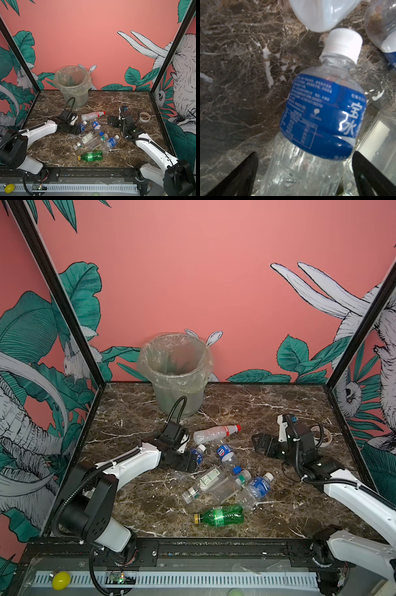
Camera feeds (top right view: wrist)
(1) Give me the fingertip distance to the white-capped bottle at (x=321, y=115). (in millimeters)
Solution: About 48 millimeters
